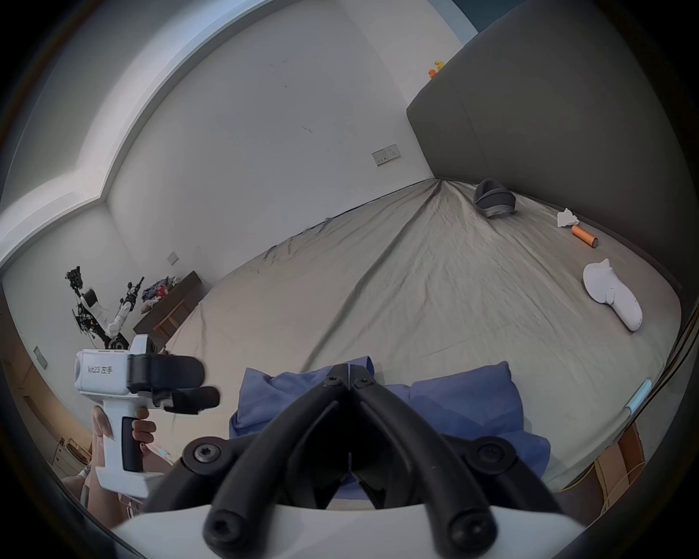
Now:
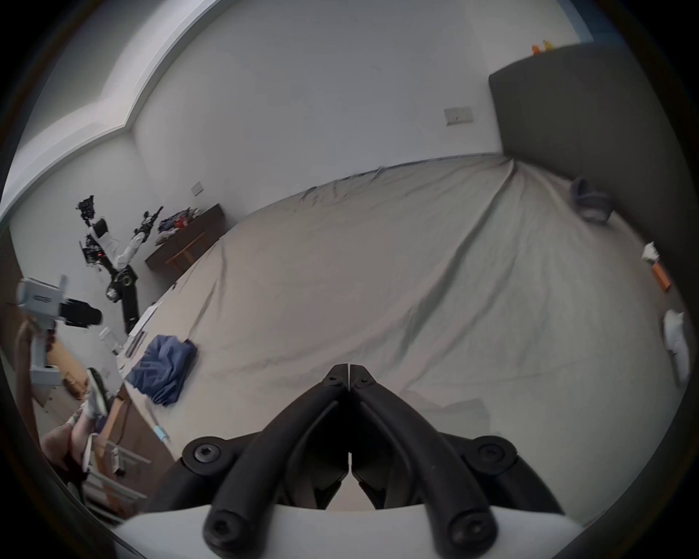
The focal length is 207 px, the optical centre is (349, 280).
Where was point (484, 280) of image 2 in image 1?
[375, 301]
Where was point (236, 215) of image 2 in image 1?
[211, 281]
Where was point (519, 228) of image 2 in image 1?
[419, 248]
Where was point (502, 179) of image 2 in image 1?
[421, 202]
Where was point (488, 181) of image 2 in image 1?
[408, 210]
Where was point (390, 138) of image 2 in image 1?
[331, 190]
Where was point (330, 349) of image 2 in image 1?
[268, 370]
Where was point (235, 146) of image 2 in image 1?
[201, 216]
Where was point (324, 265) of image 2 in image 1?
[272, 313]
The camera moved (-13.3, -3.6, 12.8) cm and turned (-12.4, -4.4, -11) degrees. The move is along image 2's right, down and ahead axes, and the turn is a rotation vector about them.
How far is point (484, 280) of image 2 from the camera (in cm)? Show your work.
Match in image 1: (375, 301)
Lens distortion: too large to triangulate
Estimated depth ~ 28.9 cm
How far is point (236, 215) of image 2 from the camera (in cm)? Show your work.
Match in image 1: (211, 281)
Lens distortion: too large to triangulate
Estimated depth ~ 165.8 cm
